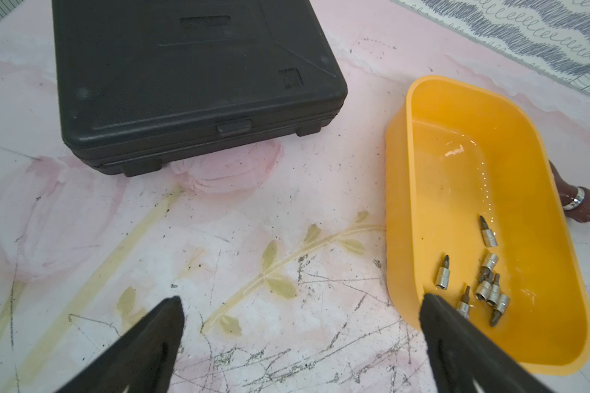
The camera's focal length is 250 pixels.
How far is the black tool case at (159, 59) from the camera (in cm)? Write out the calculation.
Physical span ≈ 22.0 cm
Edges: (57, 66), (329, 48)
Span in the image = √((329 - 57)² + (66 - 48)²) = 273 px
Depth = focal length × physical span / span in the image = 250 × 22.0 / 273 = 20.1 cm
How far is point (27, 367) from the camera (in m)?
0.170
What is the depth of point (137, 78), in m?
0.193
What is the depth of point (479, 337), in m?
0.071
